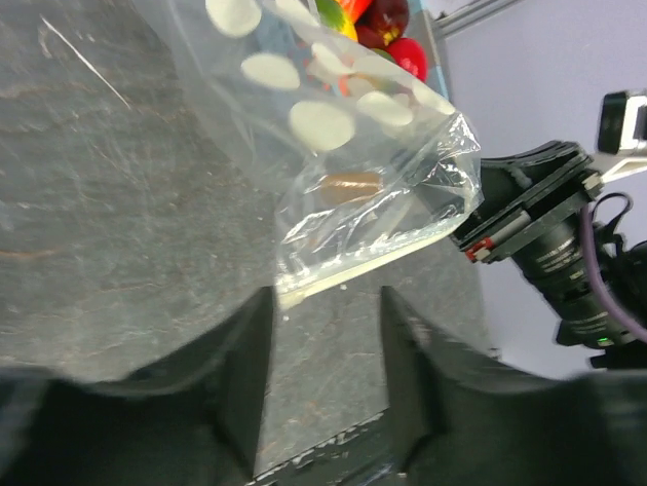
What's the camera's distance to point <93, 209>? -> 263 mm
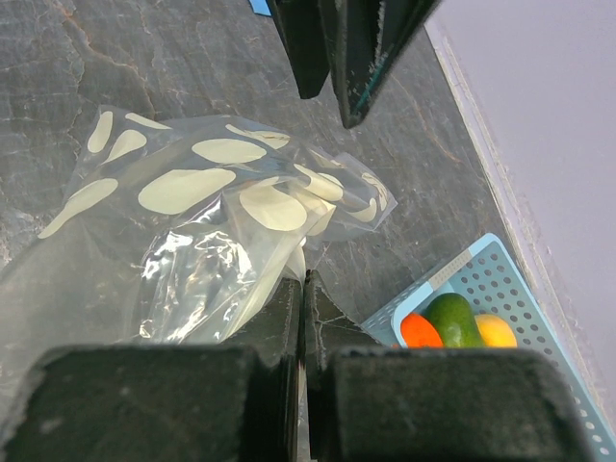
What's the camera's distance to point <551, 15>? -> 573 mm
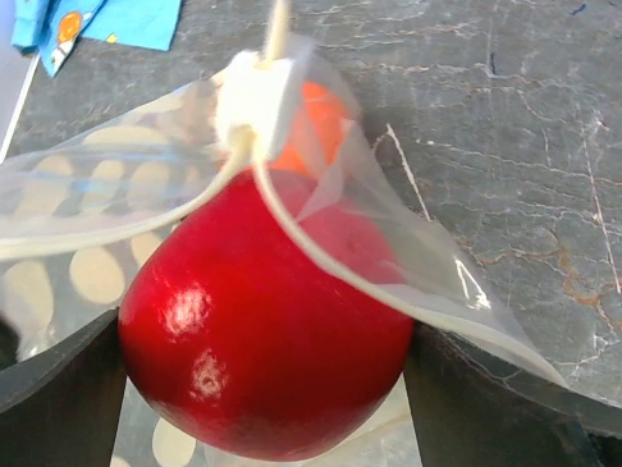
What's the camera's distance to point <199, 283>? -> 112 mm
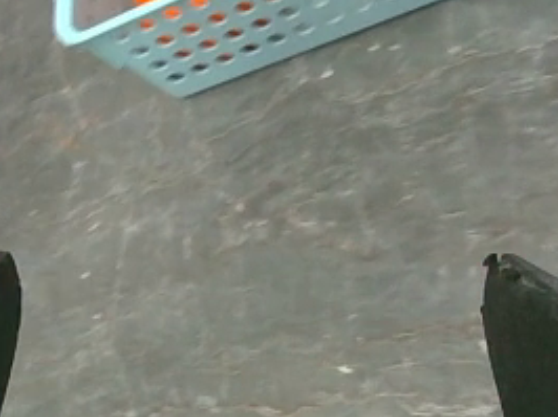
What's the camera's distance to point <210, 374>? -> 377 mm
